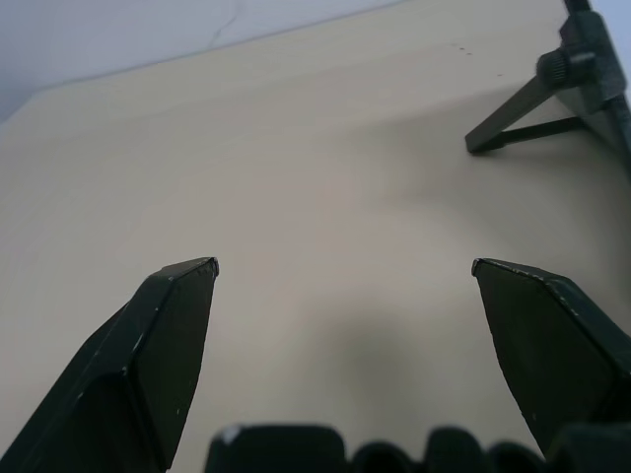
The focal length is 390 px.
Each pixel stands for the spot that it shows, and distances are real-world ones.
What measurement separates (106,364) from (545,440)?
74 mm

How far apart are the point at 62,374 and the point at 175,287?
2.3cm

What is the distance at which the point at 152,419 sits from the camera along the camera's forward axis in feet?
0.208

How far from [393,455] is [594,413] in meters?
0.032

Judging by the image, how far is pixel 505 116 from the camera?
19.6cm

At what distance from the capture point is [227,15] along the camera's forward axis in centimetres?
48.2

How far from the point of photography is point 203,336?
92 millimetres

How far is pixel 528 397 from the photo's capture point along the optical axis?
0.241 ft

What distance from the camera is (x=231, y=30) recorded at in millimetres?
493

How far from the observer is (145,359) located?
0.062 meters

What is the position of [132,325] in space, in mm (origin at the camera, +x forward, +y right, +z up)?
(65, -31, -15)

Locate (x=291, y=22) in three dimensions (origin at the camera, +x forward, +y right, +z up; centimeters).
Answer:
(49.0, -3.0, 27.5)

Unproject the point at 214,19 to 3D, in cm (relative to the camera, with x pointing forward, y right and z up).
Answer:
(48.4, -12.7, 27.6)

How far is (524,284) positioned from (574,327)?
0.051 feet

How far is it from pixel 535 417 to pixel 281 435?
0.153 ft

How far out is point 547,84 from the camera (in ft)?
0.507

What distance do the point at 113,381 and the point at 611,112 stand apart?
0.586 feet

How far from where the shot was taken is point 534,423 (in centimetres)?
7.0
